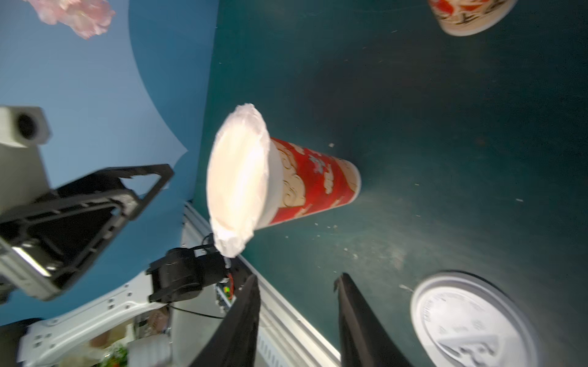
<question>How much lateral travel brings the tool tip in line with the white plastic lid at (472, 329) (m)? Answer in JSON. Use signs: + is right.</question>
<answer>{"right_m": 0.161}</answer>
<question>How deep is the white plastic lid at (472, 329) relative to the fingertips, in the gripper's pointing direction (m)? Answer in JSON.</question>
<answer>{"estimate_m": 0.047}</answer>
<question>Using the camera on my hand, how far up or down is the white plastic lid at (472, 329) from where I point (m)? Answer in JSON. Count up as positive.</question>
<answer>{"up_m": -0.112}</answer>
